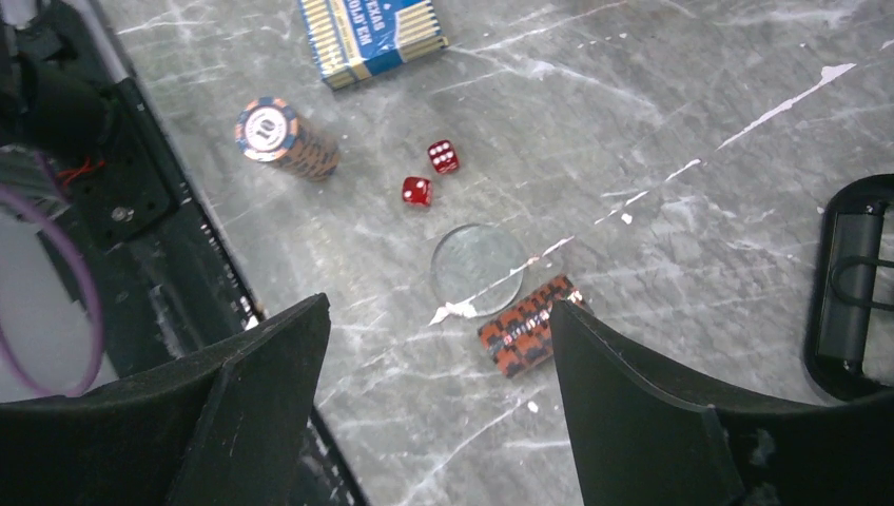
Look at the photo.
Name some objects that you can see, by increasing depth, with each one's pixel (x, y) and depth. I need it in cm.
- poker chip stack: [269, 131]; 27.4 cm
- brown patterned box: [519, 338]; 27.6 cm
- red die: [443, 156]; 31.0 cm
- red die: [416, 191]; 31.2 cm
- clear round disc: [469, 258]; 31.8 cm

